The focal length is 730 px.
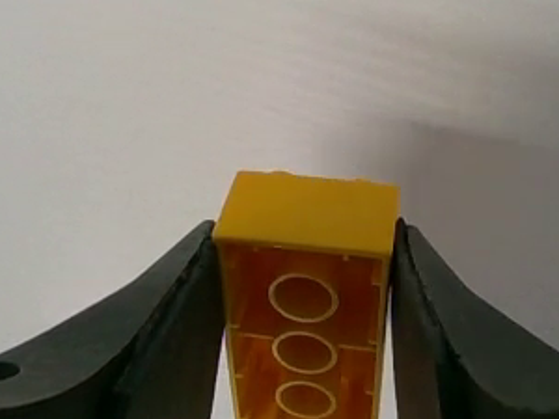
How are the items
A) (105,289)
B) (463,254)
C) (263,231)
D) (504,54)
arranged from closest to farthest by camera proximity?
1. (263,231)
2. (504,54)
3. (463,254)
4. (105,289)

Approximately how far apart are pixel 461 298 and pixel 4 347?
0.882 ft

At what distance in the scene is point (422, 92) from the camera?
0.18 metres

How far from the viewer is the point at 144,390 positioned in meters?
0.09

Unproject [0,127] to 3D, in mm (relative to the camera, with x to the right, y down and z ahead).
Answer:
(-96, -29, 259)

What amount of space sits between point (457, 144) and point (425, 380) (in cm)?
11.1

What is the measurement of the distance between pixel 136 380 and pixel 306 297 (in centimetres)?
6.0

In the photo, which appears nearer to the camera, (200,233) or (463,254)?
(200,233)

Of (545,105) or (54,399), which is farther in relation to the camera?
(545,105)

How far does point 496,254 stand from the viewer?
0.645 ft

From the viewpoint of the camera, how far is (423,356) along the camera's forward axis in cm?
8.9

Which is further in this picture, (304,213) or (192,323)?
(304,213)

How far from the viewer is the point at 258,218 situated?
0.14 metres

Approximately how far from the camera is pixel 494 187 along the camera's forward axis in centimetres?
18.7

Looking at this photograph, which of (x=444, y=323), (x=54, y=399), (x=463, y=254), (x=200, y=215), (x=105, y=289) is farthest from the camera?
(x=105, y=289)

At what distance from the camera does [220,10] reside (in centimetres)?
19.7

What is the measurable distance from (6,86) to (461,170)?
0.15 meters

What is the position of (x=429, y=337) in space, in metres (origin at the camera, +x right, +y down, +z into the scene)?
(0.018, 0.016, 0.089)

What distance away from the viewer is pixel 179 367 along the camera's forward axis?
0.10 meters

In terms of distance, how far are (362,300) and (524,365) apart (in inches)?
2.37

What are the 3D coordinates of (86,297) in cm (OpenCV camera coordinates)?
(-7.2, 3.2, 28.4)

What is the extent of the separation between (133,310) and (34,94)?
0.17 meters

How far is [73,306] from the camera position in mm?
290
